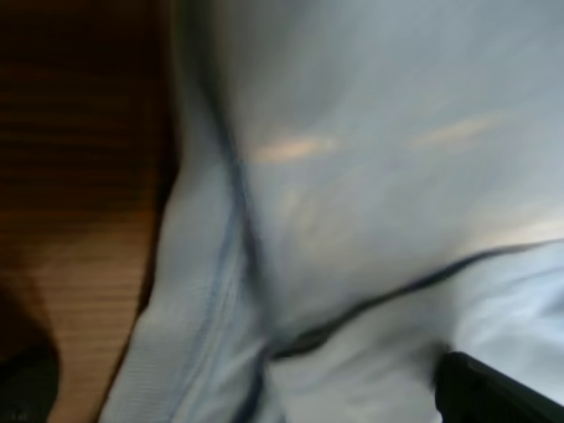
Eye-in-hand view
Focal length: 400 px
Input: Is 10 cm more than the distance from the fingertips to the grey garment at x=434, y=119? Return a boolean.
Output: true
